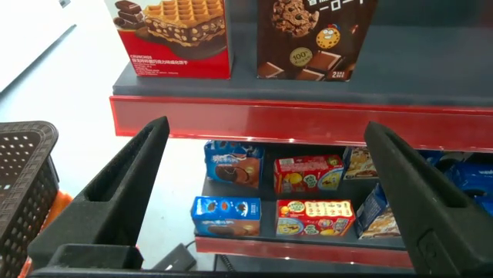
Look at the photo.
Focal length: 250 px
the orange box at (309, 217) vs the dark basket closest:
The dark basket.
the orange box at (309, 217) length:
15.3 cm.
